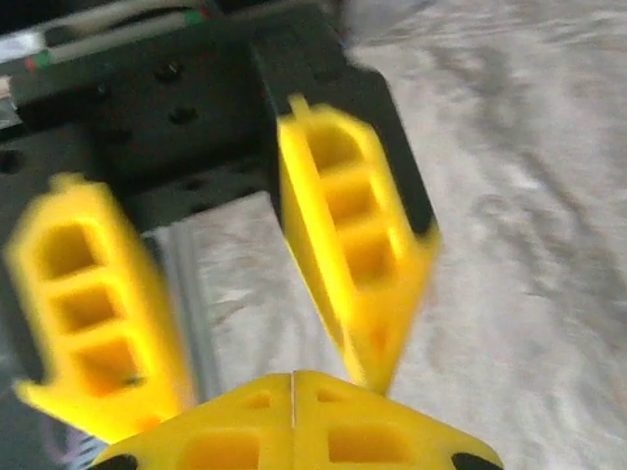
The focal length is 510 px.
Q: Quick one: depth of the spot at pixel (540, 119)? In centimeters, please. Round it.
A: The spot at pixel (540, 119) sits about 48 cm away.
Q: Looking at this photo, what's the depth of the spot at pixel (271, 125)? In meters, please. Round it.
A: Somewhere near 0.12 m.
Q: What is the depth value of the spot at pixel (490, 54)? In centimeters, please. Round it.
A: The spot at pixel (490, 54) sits about 55 cm away.
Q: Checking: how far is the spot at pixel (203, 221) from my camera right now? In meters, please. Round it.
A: The depth is 0.57 m.
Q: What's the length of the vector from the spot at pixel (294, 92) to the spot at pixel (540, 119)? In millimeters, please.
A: 435 mm
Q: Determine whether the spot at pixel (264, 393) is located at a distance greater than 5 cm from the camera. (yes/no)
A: Yes
